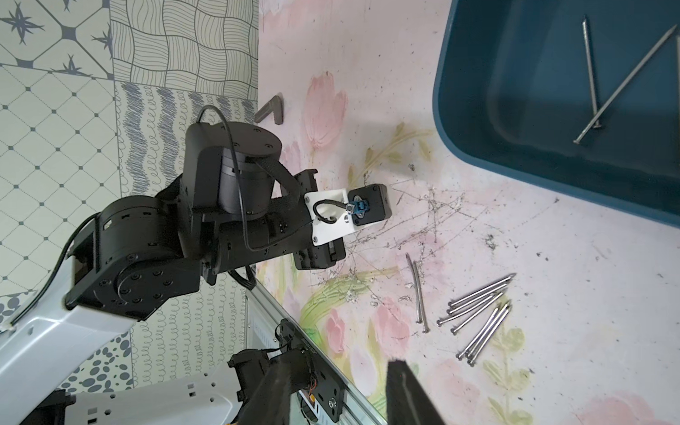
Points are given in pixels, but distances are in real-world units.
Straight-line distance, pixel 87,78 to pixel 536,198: 0.682 meters.
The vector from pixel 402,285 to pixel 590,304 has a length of 0.181 meters.
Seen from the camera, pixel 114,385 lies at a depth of 0.660 meters.
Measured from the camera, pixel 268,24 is 0.581 meters away.
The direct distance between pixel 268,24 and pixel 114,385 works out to 0.785 meters.
